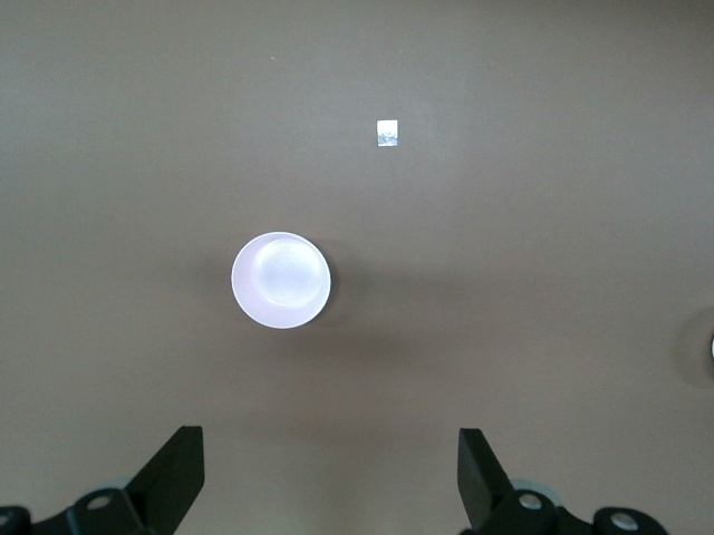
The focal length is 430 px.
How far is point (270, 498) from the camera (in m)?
0.64
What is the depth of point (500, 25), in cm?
50.5
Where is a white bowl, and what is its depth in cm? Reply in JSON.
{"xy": [281, 281], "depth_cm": 57.1}
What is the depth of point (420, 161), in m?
0.54
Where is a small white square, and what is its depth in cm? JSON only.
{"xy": [387, 127], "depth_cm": 53.1}
